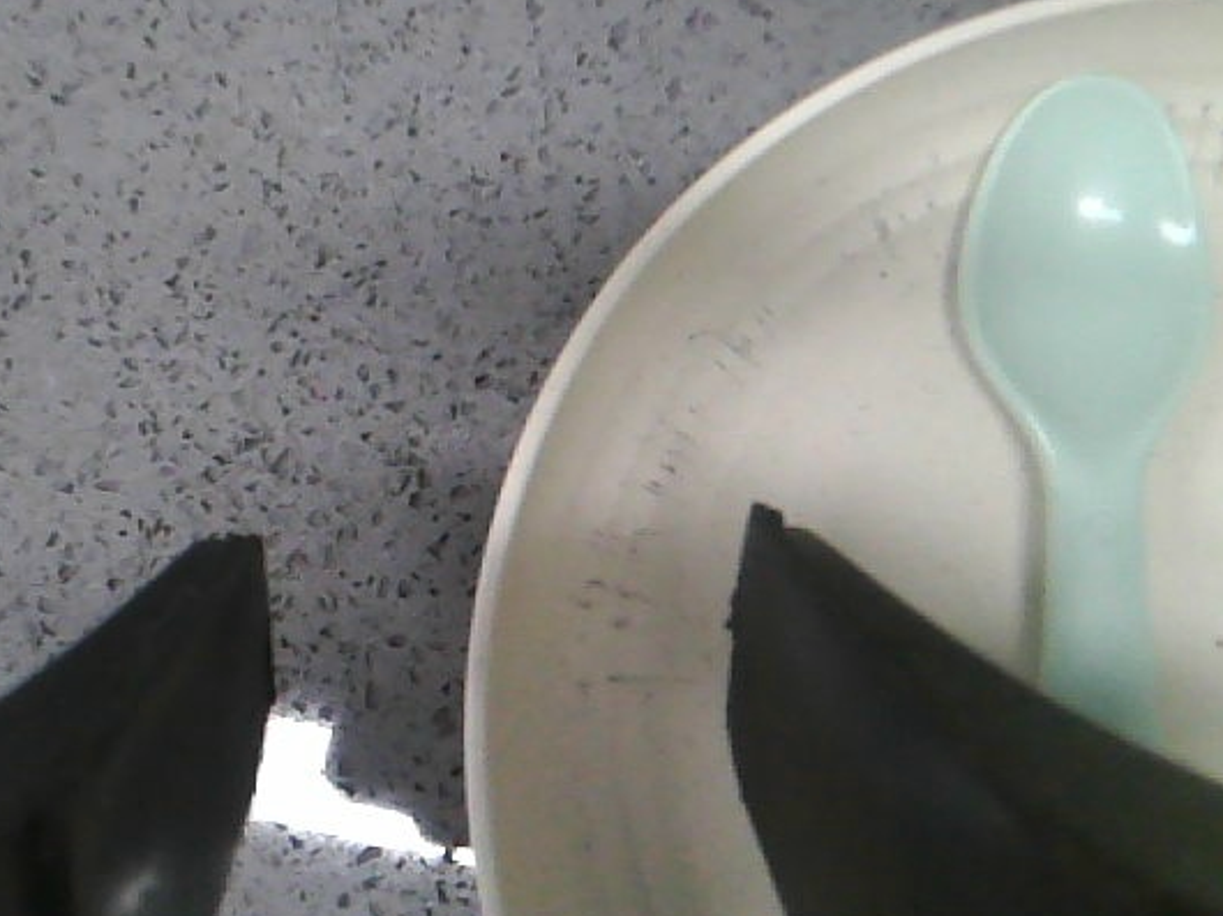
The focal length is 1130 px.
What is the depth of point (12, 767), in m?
0.073
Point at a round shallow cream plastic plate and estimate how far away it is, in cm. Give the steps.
Pixel: (769, 354)
Edges: (586, 314), (1027, 551)
Span in the image = √((1027 - 586)² + (551 - 314)²) = 501 px
Physical span ≈ 7.5 cm
Distance from the camera = focal length × physical span / span in the image = 1130 × 7.5 / 501 = 16.9 cm
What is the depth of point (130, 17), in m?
0.207
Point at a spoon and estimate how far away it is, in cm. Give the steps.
Pixel: (1085, 278)
Edges: (1040, 642), (1111, 79)
Span in the image = √((1111 - 1040)² + (642 - 79)²) = 567 px
Physical span ≈ 8.2 cm
Distance from the camera = focal length × physical span / span in the image = 1130 × 8.2 / 567 = 16.3 cm
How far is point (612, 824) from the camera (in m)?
0.166
